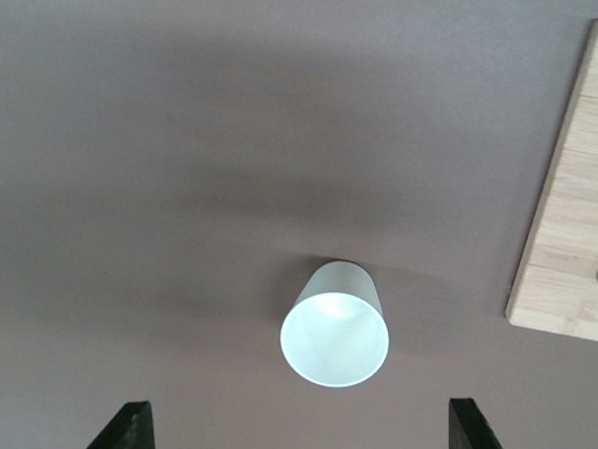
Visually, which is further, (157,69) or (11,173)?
(11,173)

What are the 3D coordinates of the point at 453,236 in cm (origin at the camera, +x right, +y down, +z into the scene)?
(12.5, 1.0, 39.9)

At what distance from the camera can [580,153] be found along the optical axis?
1.153 ft

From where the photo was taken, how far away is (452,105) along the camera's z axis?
367mm

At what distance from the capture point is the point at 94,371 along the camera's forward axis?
0.491 m

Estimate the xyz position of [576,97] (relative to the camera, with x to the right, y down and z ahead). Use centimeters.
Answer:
(19.8, -9.0, 34.3)

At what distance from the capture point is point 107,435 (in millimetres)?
131

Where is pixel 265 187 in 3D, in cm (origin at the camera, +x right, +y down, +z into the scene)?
(-2.7, -3.0, 40.9)

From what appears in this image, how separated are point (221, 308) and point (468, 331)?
0.713 feet

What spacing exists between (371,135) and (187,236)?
17.6 cm

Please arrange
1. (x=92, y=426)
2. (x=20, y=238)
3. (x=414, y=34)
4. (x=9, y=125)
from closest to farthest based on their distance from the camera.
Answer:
1. (x=414, y=34)
2. (x=9, y=125)
3. (x=20, y=238)
4. (x=92, y=426)

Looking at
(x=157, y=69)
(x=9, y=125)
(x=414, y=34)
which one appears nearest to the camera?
(x=414, y=34)

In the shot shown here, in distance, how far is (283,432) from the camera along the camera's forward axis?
0.485 metres

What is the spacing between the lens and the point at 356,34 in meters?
0.361

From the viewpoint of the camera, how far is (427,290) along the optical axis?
417mm

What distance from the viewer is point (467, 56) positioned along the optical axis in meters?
0.354

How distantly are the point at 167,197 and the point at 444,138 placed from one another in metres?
0.228

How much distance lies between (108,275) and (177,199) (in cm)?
10.0

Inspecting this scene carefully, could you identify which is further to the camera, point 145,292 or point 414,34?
point 145,292

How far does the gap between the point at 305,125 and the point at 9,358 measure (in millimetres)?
368

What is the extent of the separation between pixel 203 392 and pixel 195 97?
272mm

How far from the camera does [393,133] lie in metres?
0.380

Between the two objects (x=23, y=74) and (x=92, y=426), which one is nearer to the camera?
(x=23, y=74)
